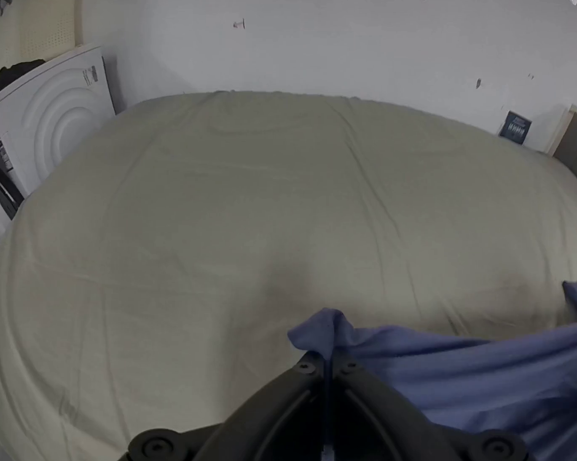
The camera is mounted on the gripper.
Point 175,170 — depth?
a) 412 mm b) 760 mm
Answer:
a)
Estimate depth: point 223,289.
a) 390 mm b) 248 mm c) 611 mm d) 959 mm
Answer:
b)
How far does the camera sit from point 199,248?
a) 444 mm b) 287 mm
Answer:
b)
